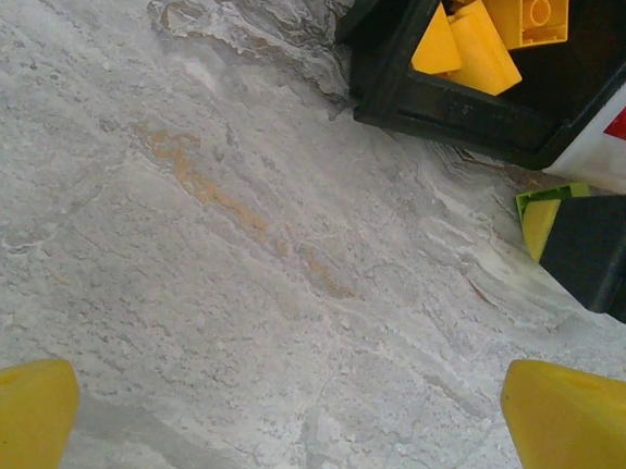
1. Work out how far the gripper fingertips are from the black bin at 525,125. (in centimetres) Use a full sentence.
Distance from the claw tips to the black bin at 525,125 is estimated at 18.9 centimetres.
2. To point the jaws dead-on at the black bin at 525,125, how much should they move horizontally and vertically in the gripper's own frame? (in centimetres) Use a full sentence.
To line the gripper up with the black bin at 525,125 in its own frame, it should move 11.9 centimetres right and 2.4 centimetres up.
